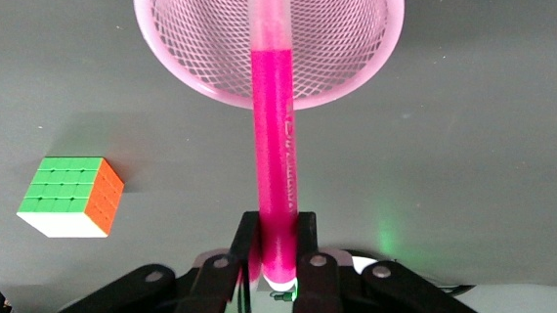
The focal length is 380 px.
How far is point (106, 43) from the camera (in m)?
0.26
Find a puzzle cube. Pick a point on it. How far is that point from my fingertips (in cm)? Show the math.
Where the fingertips would meet: at (280, 250), depth ≈ 16.4 cm
Puzzle cube: at (71, 200), depth ≈ 34.7 cm
Ahead = object depth - fingertip depth = 34.7 - 16.4 = 18.3 cm
Right of the fingertips ≈ -20.4 cm
Down from the fingertips ≈ 2.4 cm
Straight-line distance = √(ahead² + right² + down²) = √(18.3² + (-20.4)² + 2.4²) = 27.5 cm
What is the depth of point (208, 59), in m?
0.16
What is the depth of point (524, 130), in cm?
34.2
